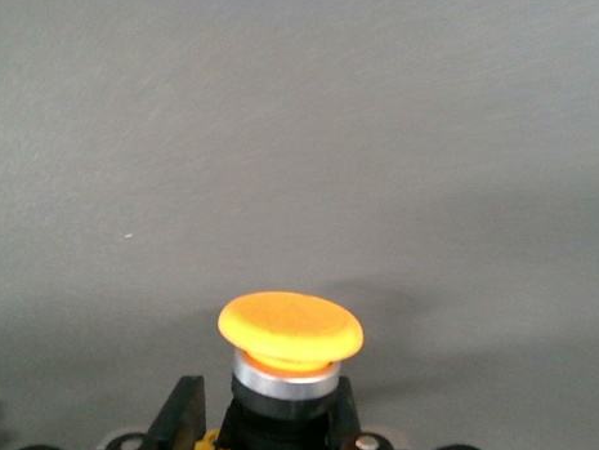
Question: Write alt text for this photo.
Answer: A yellow mushroom-shaped button with a silver collar on a black base stands out against a plain grey surface.

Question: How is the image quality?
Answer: Slightly soft and grainy

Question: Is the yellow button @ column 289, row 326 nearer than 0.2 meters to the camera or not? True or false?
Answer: true

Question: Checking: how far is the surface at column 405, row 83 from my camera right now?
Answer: ~0.187 meters

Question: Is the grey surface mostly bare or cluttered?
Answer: Mostly bare

